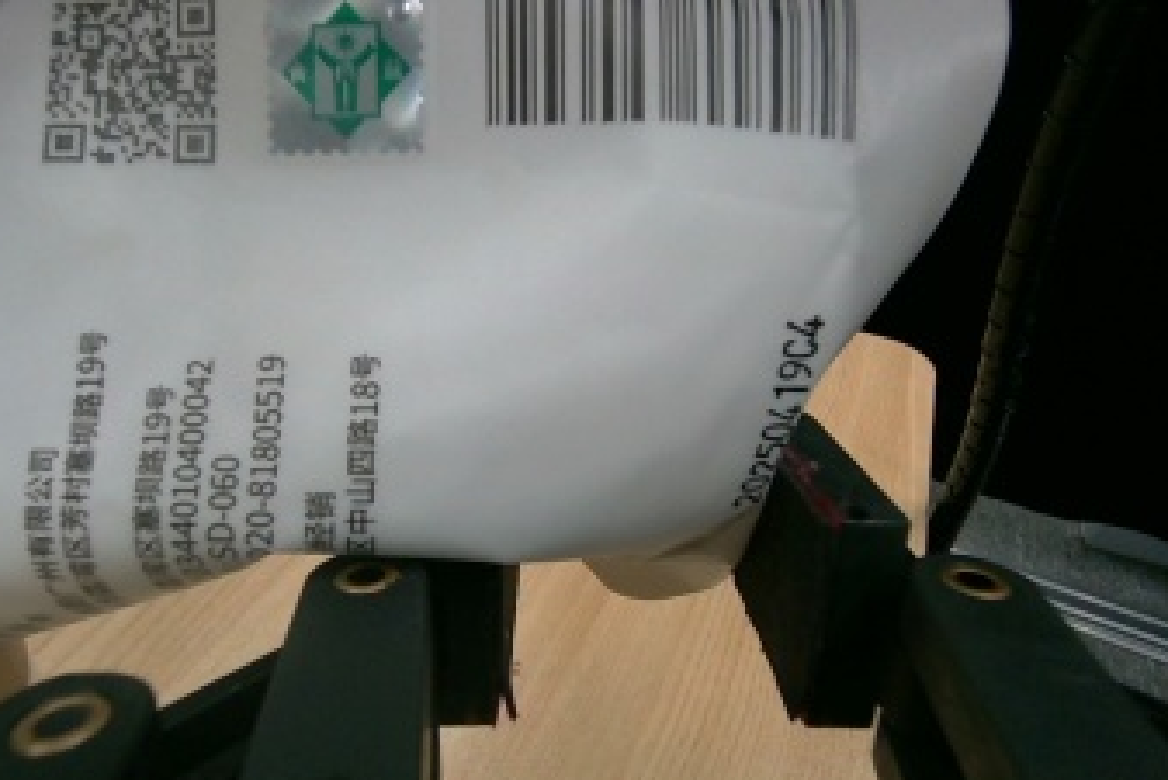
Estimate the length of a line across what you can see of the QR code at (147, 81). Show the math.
True span ~ 1.3 cm
Endpoints: (50, 81), (216, 81)
Span in pixels = 216 - 50 = 166 px
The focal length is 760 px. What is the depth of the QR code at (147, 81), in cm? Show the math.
Depth = focal length * true span / span in pixels = 760 * 1.3 / 166 = 6.0 cm
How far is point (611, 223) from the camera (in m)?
0.06
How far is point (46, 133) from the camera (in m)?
0.06
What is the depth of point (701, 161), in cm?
6.2
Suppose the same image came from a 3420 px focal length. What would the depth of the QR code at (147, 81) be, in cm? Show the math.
Depth = focal length * true span / span in pixels = 3420 * 1.3 / 166 = 26.8 cm
